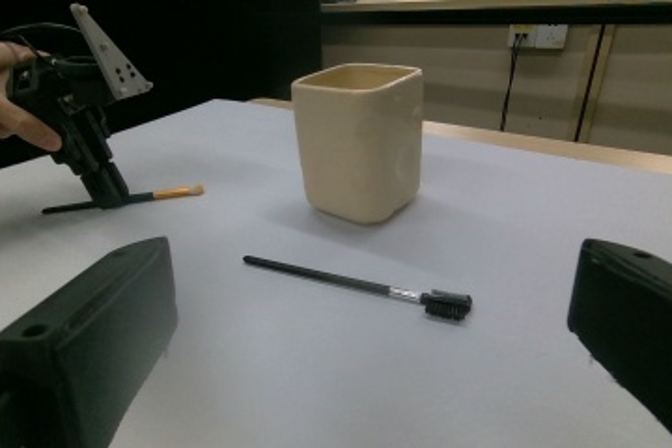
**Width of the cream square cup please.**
9.8 cm.

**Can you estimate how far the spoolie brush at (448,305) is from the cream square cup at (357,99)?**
14.4 cm.

